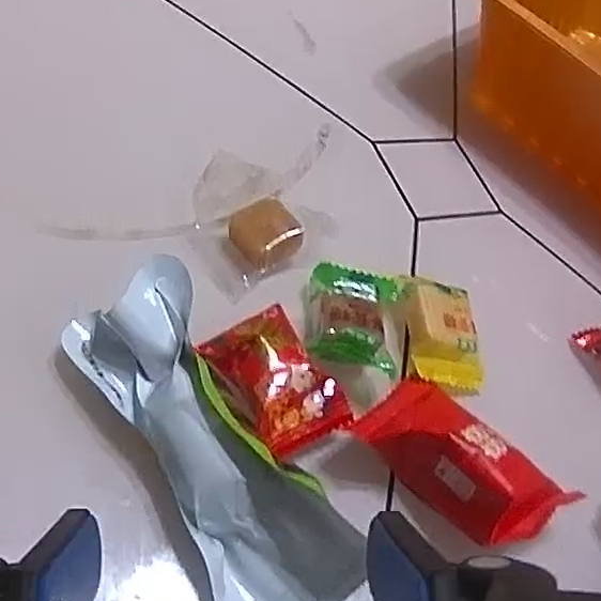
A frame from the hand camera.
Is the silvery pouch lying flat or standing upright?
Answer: Lying flat
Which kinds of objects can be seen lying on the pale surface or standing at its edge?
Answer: Wrapped candies, a silvery pouch, an orange container
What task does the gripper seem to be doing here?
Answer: Picking up small packaged items
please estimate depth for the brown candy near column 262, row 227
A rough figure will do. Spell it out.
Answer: Eleven inches.
